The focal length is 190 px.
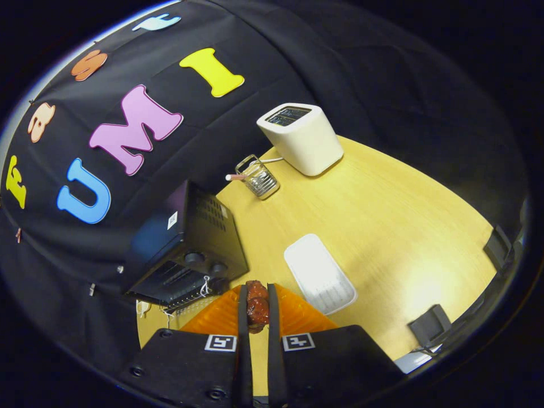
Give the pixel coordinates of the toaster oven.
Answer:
(185,249)

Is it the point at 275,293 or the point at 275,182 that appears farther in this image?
the point at 275,182

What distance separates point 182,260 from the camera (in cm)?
28.5

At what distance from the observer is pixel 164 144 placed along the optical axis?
63.2 centimetres

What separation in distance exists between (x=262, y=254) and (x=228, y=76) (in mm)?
788

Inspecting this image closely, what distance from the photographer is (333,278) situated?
273mm

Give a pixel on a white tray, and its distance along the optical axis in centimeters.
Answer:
(319, 273), 29.0 centimeters

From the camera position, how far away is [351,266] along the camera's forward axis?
0.911ft

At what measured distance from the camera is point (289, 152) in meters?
0.43

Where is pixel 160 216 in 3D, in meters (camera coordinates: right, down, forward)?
(-0.273, 0.034, 0.396)

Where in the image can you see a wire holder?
[258,177]

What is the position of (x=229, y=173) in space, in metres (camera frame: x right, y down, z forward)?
(-0.189, -0.159, 0.815)

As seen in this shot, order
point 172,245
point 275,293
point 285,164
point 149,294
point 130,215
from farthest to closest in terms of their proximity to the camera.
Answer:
point 130,215 > point 285,164 > point 149,294 > point 172,245 > point 275,293

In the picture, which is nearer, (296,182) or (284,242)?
(284,242)

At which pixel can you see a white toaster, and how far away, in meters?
(300, 137), 0.360 meters

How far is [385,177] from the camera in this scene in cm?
34.0

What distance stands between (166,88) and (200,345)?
2.787ft

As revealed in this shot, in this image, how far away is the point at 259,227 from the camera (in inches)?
18.01

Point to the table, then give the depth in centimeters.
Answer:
(398,227), 26.8 centimeters

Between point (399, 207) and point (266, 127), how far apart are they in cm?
36.4

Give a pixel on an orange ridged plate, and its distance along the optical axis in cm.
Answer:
(222, 314), 8.7 cm

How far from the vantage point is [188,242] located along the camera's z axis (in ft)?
0.90

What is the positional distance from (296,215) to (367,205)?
0.528 ft
